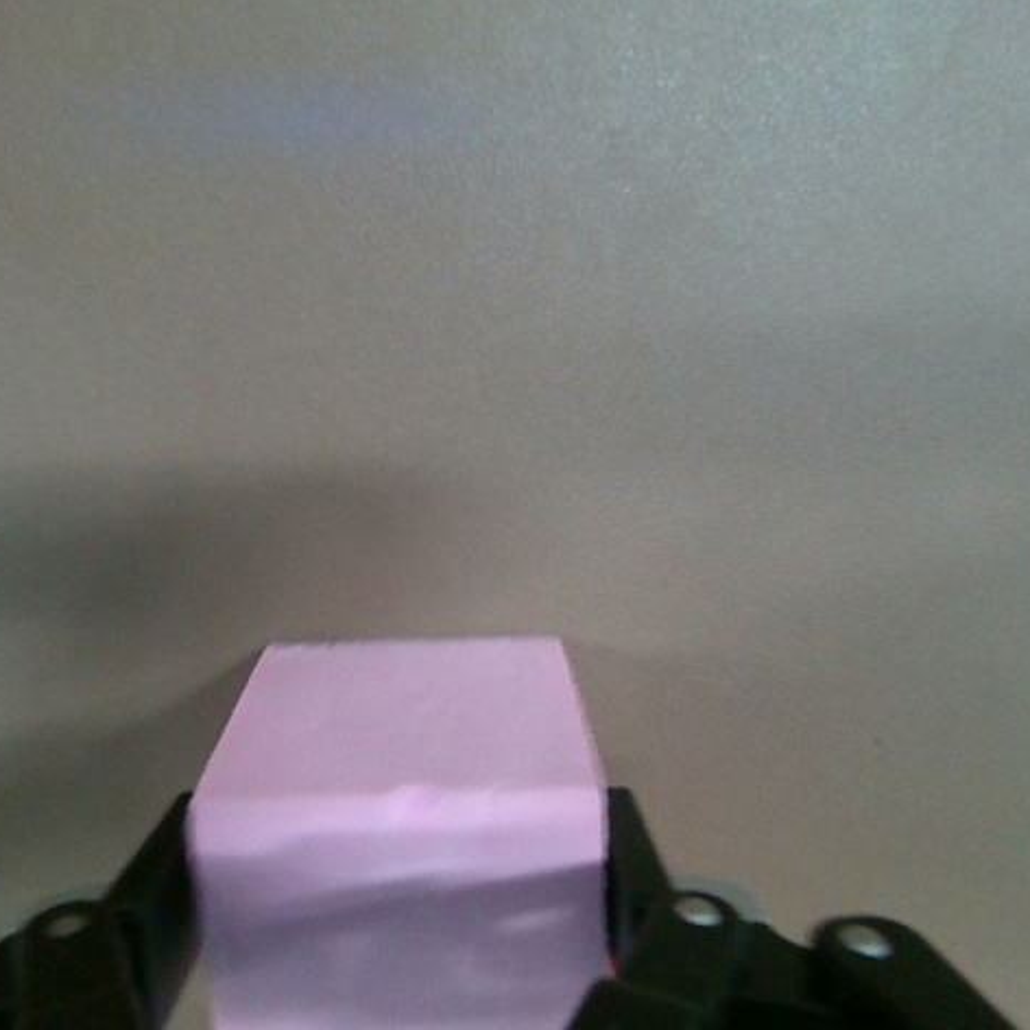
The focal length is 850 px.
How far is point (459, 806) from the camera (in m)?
0.125
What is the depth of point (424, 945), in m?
0.123
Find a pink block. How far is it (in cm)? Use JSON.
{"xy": [398, 821], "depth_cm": 12.3}
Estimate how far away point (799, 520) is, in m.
0.175
